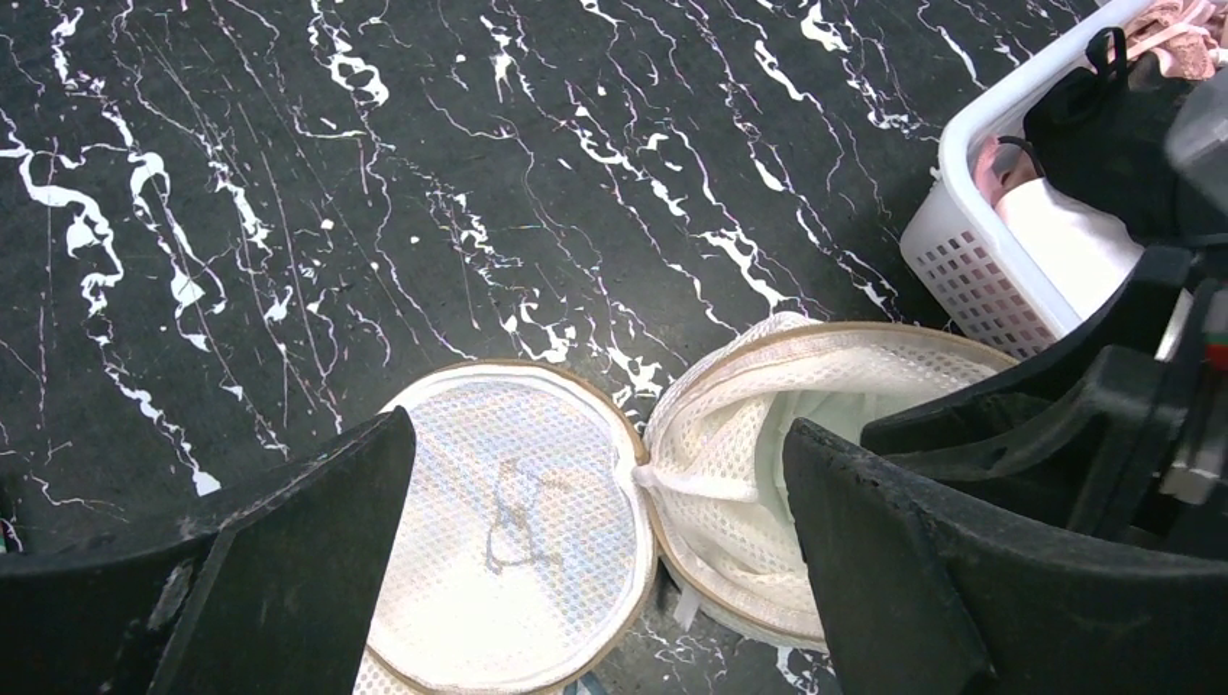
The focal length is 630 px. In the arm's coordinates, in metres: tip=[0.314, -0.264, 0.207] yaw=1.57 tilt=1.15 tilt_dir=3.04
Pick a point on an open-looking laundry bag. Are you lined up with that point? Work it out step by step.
Open-looking laundry bag: pixel (535, 527)
Where the gripper would land, going straight down: (533, 480)
Offset right in the image ≈ 0.002 m
Offset up in the image ≈ -0.023 m
Image right, in the arm's axes = (cos(yaw), sin(yaw)) = (cos(1.57), sin(1.57)) = (0.001, 1.000)
Image up, in the arm's axes = (-sin(yaw), cos(yaw)) = (-1.000, 0.001)
Move = offset right × image right + offset up × image up = 0.002 × (0.001, 1.000) + (-0.023) × (-1.000, 0.001) = (0.023, 0.002) m
Target = tip + move = (0.314, -0.264) + (0.023, 0.002) = (0.337, -0.262) m
Distance to move = √(0.023² + 0.002²) = 0.023 m
Lined up (within 0.02 m)? 0.023 ≥ 0.02, so no
